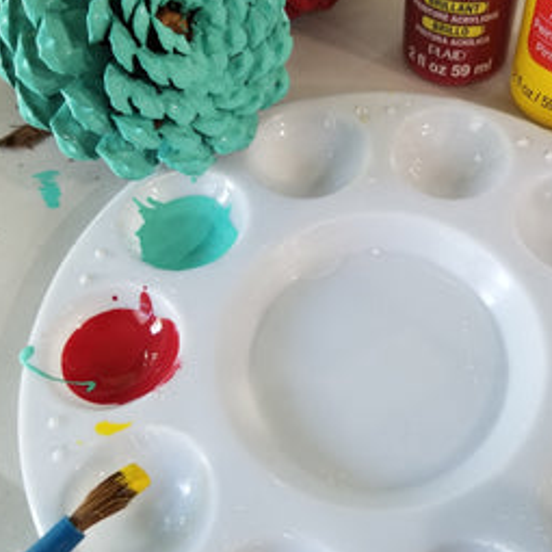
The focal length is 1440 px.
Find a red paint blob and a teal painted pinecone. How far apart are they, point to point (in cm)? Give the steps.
Red paint blob: pixel (122, 353), depth ≈ 35.3 cm
Teal painted pinecone: pixel (141, 31), depth ≈ 33.4 cm
Gap across the image ≈ 7.6 cm
Depth gap = 35.3 − 33.4 = 1.9 cm
Total distance = √(gap across the image² + depth gap²) = √(7.6² + 1.9²) = 7.8 cm
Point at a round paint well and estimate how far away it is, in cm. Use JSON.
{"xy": [382, 360], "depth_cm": 35.6}
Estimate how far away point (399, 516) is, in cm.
32.5
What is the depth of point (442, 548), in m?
0.324
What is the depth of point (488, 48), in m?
0.398
